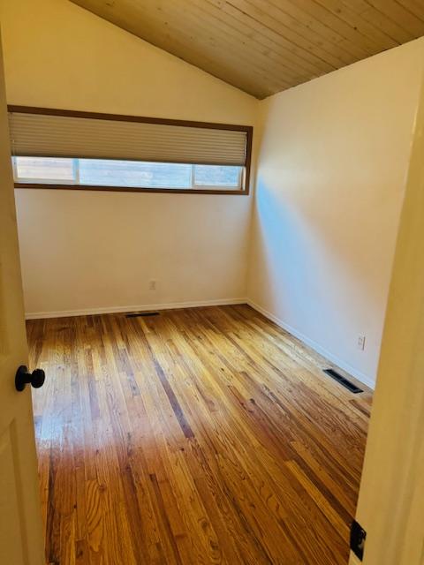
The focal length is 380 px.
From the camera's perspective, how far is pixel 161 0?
3008mm

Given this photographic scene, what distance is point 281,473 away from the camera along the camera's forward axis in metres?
2.05

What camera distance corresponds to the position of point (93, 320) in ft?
13.8

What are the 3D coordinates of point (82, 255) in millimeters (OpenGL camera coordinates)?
(-1425, 297, -4184)

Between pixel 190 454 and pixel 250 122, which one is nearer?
pixel 190 454

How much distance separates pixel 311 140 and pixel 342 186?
0.65 meters

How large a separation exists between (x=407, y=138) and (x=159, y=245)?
278 centimetres

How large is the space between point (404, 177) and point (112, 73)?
298 centimetres

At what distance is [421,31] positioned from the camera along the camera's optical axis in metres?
2.37

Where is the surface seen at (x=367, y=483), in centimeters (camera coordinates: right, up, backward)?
(24, -31, -58)

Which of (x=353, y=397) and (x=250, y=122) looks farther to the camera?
(x=250, y=122)

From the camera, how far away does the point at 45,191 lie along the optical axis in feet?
12.8

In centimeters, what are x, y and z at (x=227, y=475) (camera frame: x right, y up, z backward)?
(8, -103, -202)

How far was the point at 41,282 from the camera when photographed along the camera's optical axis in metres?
4.10

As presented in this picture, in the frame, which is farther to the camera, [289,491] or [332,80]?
[332,80]

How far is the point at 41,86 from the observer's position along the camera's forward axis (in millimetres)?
3658

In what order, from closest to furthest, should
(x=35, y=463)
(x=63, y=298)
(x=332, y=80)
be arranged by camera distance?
(x=35, y=463)
(x=332, y=80)
(x=63, y=298)

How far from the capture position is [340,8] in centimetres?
241

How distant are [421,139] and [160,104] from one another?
410cm

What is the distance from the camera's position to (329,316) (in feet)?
11.3

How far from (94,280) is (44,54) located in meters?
2.27

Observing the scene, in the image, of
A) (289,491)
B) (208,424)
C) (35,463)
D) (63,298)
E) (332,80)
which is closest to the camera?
(35,463)

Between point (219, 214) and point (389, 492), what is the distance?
14.0 ft
